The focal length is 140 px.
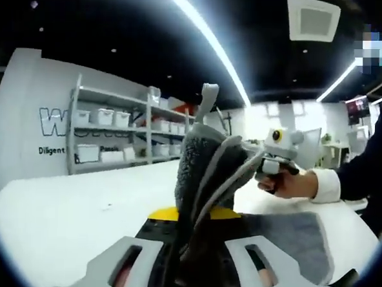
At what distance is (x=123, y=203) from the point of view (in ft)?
1.04

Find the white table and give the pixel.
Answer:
[65,209]

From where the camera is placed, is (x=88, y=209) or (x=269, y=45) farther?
(x=269, y=45)

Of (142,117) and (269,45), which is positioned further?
(142,117)

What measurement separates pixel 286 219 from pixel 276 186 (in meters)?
0.09

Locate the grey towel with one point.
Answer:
(205, 164)

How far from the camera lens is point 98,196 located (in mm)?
347

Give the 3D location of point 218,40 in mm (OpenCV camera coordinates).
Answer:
(438, -1650, 1732)

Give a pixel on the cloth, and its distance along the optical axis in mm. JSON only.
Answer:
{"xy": [292, 238], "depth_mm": 127}

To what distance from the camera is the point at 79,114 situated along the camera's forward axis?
58.46 inches

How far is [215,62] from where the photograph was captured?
9.118 feet

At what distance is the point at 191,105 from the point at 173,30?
140.38 inches

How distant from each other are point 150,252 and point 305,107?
6.36 metres

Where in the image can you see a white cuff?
(324, 184)

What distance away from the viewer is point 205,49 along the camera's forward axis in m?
2.31

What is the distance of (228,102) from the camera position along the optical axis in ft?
18.20

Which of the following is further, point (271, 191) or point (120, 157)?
point (120, 157)

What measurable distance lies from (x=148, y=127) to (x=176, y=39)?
69.20 inches

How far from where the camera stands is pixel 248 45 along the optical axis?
2086 millimetres

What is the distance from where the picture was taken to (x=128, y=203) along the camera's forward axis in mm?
324

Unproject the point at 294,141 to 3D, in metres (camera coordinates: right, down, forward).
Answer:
(0.217, -0.006, 0.229)
